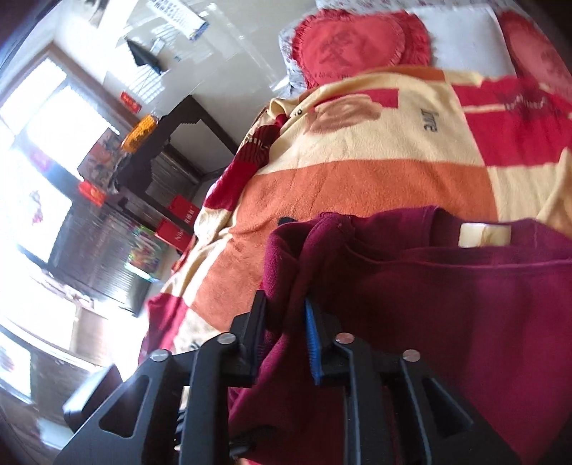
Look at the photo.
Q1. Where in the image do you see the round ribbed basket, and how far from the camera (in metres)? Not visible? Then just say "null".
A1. null

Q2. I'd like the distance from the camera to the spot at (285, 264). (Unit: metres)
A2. 0.12 m.

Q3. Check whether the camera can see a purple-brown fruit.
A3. No.

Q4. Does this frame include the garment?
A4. Yes.

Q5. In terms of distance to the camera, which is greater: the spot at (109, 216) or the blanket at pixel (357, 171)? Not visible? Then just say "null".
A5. The spot at (109, 216).

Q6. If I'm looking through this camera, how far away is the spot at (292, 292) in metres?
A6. 0.12 m.

